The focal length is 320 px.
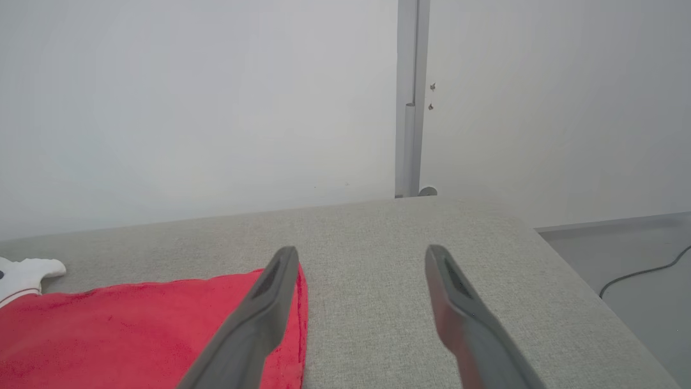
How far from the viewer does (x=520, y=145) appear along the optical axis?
69.0 centimetres

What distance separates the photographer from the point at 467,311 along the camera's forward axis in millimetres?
75

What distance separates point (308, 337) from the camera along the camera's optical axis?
0.270 meters

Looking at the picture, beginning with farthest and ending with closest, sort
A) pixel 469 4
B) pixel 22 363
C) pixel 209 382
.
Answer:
pixel 469 4
pixel 22 363
pixel 209 382

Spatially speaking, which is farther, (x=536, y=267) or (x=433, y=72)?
(x=433, y=72)

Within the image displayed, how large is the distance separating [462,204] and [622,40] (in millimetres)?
501

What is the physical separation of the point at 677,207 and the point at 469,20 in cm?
80.4

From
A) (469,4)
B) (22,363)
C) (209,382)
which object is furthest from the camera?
(469,4)

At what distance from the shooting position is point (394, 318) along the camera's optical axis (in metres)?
0.281

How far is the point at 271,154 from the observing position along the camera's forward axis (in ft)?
2.061

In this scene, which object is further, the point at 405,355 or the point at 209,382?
the point at 405,355

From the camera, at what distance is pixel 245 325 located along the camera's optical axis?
7.4 cm

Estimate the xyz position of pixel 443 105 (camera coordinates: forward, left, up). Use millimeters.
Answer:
(635, -199, 181)

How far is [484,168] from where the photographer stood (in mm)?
715

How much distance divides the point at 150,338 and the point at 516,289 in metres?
0.338

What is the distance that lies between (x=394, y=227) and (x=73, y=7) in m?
0.566

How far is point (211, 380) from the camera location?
6.2cm

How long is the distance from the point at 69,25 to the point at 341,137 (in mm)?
461

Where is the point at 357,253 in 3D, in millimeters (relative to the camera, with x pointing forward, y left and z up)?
(363, -15, -68)

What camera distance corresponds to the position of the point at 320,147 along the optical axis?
0.635m

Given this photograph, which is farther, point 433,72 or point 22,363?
point 433,72

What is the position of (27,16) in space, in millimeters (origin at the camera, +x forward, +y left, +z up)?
(454, 468, 263)

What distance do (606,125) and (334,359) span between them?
778 millimetres
